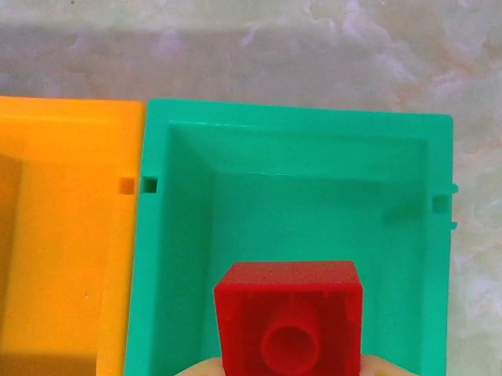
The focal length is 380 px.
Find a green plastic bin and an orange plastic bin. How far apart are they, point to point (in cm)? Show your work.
Green plastic bin: pixel (245, 183), depth ~ 22.0 cm
Orange plastic bin: pixel (57, 162), depth ~ 22.3 cm
Difference across the image ~ 11.4 cm
Depth difference = 22.3 - 22.0 = 0.3 cm
Distance = sqrt(difference across the image**2 + depth difference**2) = sqrt(11.4**2 + 0.3**2) = 11.4 cm
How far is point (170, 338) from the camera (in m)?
0.16
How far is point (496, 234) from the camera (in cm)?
21.5
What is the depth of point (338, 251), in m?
0.22
